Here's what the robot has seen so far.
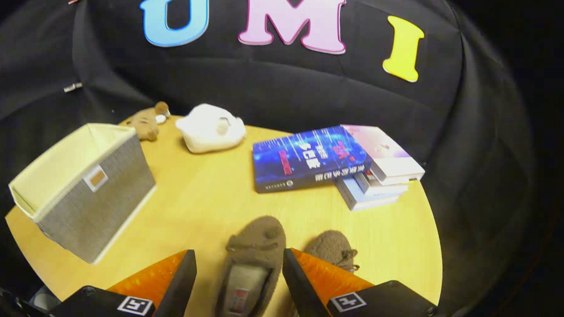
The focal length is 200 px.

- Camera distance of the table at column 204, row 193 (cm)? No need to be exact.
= 42
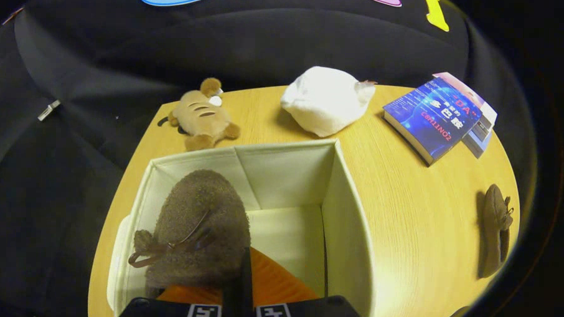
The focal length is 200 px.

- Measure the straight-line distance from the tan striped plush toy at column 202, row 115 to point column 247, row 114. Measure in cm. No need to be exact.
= 12
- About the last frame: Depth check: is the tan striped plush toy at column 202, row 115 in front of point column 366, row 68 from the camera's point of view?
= yes
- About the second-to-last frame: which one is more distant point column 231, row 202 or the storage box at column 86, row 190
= point column 231, row 202
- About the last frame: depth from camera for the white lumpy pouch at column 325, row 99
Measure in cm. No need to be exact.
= 33
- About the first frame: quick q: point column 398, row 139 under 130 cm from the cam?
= yes
